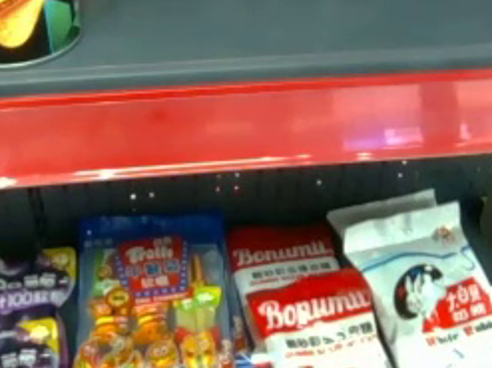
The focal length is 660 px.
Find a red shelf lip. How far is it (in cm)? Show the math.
Pixel: (42, 140)
Endpoints: (354, 75), (360, 159)
Span in the image = sqrt((360 - 354)**2 + (159 - 75)**2) = 84 px
True span ~ 3.8 cm
Distance from the camera = focal length * true span / span in the image = 660 * 3.8 / 84 = 29.9 cm
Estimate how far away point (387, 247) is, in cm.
70.2
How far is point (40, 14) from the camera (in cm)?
29.0
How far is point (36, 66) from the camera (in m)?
0.296
